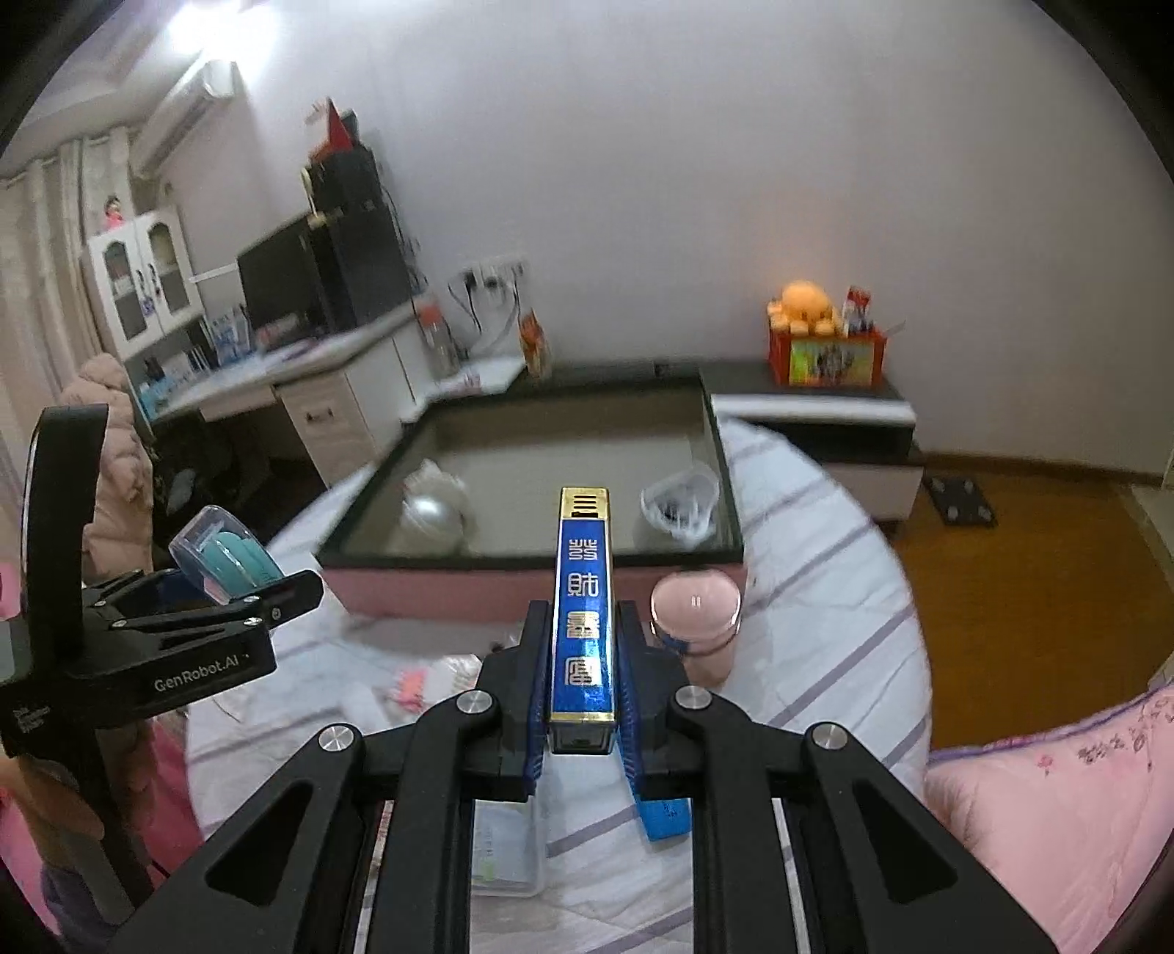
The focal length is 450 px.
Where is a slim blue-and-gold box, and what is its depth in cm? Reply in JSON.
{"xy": [583, 607], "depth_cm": 10.6}
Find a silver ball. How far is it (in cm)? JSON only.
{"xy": [431, 515], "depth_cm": 31.9}
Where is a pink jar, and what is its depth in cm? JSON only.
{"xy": [697, 615], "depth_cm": 20.6}
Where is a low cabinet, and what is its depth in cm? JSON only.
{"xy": [814, 412], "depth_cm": 101.6}
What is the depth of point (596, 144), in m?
1.01
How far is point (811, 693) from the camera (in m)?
0.20
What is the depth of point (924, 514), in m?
1.18
